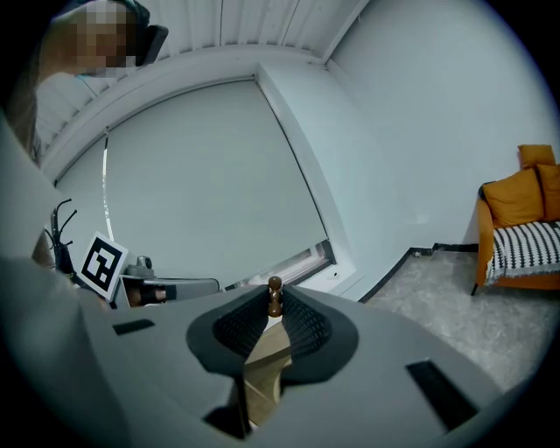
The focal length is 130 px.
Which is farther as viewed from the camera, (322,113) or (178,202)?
(322,113)

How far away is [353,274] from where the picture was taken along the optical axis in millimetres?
915

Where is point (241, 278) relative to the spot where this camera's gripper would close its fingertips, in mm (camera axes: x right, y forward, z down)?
(-263, 786, 353)

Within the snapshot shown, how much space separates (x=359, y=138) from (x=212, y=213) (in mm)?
1463

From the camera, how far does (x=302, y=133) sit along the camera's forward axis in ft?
2.972

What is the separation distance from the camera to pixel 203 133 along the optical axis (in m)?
0.885

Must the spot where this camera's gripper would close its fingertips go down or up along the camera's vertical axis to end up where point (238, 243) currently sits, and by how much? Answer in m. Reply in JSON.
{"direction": "down", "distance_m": 0.097}

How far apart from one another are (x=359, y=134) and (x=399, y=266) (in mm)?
1450

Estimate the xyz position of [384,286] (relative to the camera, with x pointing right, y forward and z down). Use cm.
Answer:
(102.3, 101.1, 62.4)

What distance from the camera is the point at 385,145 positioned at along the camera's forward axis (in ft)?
3.701

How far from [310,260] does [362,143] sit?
130.9cm

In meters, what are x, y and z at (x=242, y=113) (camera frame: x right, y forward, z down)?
(-0.334, 0.984, -1.000)

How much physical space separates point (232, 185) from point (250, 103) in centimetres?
89.0

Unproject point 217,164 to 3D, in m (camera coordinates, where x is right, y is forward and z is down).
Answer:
(-0.469, 0.903, -0.437)

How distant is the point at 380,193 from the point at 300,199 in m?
0.768

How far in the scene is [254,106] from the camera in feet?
3.341

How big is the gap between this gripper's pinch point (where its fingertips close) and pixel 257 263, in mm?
874

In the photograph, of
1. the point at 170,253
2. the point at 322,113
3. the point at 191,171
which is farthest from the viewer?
the point at 322,113

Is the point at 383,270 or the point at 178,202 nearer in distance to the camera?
the point at 178,202

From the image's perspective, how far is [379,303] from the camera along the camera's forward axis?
2.872 feet

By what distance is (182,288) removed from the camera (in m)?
0.140

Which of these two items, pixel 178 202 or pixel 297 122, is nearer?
pixel 178 202

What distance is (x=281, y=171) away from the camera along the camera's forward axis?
103.8 centimetres

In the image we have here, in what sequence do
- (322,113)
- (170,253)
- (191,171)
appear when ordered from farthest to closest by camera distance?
1. (322,113)
2. (191,171)
3. (170,253)

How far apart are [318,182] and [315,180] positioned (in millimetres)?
29

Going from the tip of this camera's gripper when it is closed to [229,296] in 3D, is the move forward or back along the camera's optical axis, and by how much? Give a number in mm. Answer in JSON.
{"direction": "back", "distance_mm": 29}

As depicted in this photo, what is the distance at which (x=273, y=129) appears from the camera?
3.453 ft
